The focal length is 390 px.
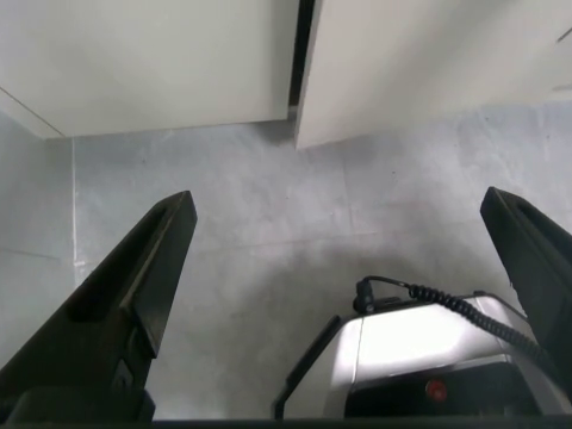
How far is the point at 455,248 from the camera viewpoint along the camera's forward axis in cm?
83.3

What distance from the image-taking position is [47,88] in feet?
1.838

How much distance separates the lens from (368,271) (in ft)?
2.660

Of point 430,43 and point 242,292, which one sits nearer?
point 430,43

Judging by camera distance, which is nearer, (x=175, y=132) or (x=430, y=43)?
(x=430, y=43)

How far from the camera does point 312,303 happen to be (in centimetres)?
78.9

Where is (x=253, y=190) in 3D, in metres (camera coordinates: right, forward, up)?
(-0.069, 0.836, 0.051)

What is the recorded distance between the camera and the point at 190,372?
0.746 m

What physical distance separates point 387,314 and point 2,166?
2.046ft

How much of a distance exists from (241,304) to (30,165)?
17.60 inches

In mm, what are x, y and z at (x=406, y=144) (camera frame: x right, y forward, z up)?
(280, 878, 161)

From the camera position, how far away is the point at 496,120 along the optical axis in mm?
906

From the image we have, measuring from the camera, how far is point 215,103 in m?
0.650

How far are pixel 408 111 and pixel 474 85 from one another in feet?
0.432

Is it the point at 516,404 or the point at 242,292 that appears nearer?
the point at 516,404

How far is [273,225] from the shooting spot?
824 mm

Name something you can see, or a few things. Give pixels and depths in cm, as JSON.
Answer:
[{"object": "grey floor", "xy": [325, 227], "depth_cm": 82.9}]

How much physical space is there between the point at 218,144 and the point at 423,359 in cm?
58.9
